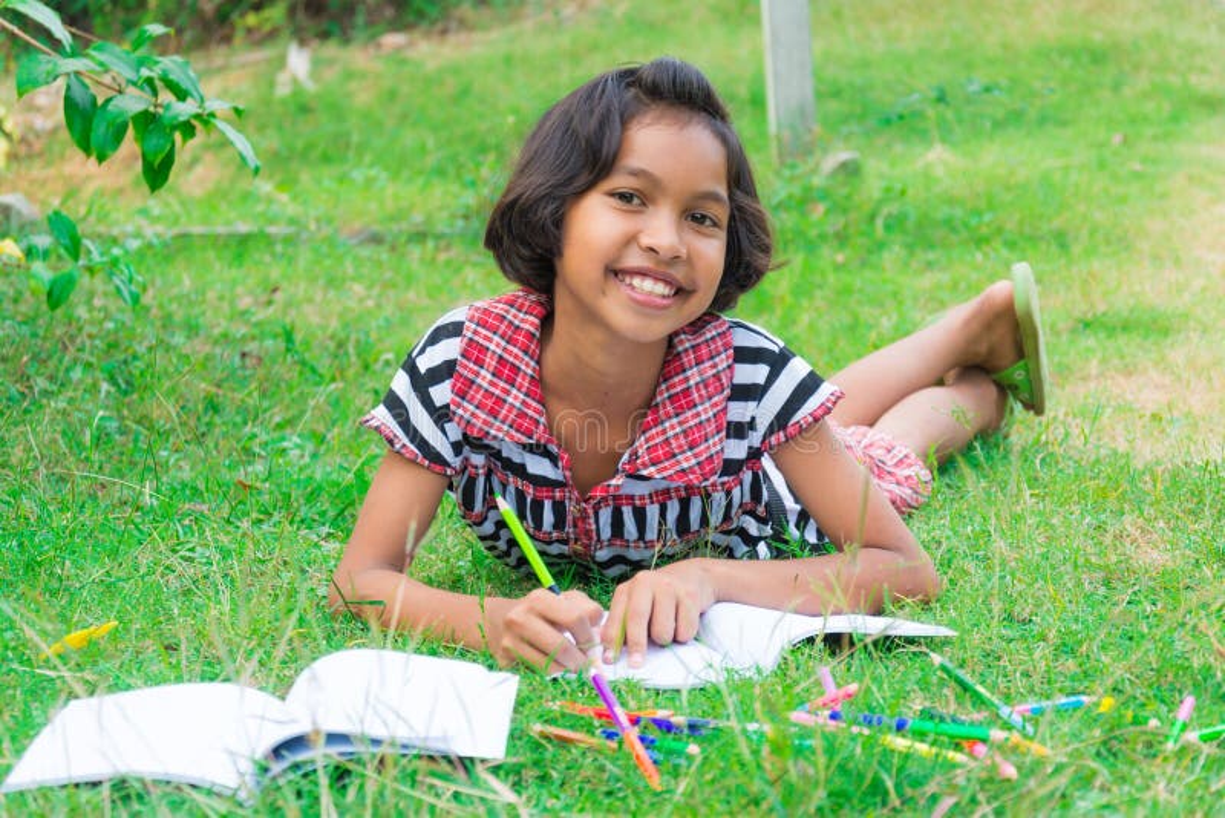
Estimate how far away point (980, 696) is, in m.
1.692
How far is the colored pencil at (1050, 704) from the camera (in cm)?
168.1
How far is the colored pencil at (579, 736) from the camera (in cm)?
165.1
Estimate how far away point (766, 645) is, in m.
1.797
